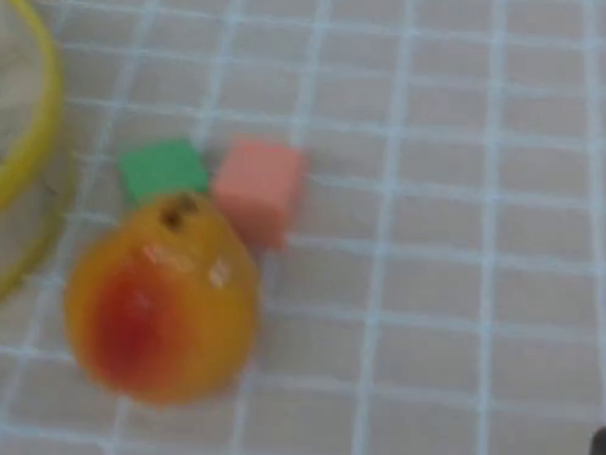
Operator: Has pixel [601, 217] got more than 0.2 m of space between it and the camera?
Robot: Yes.
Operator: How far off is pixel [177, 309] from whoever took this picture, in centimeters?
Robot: 40.3 cm.
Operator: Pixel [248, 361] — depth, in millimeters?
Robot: 466 mm.
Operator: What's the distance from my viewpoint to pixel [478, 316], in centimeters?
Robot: 48.8 cm.
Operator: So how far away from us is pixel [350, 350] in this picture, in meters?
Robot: 0.473 m.
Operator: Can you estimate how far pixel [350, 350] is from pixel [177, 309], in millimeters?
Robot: 99 mm.
